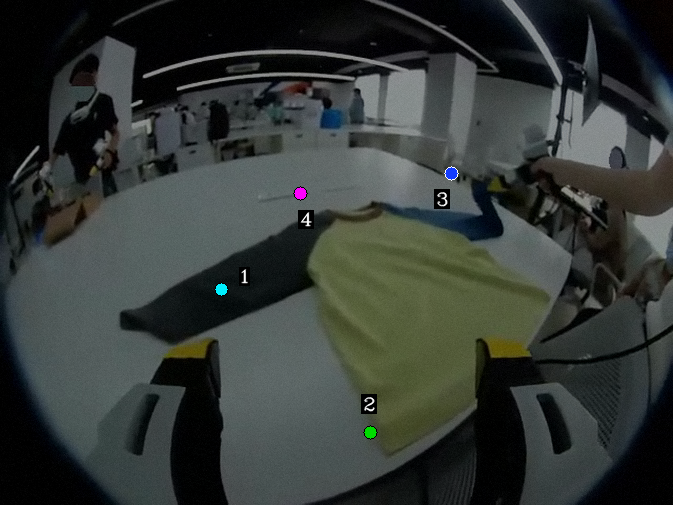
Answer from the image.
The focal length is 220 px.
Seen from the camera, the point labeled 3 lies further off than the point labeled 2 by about 2.967 m.
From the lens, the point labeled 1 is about 0.262 m away.
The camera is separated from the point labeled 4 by 0.564 m.
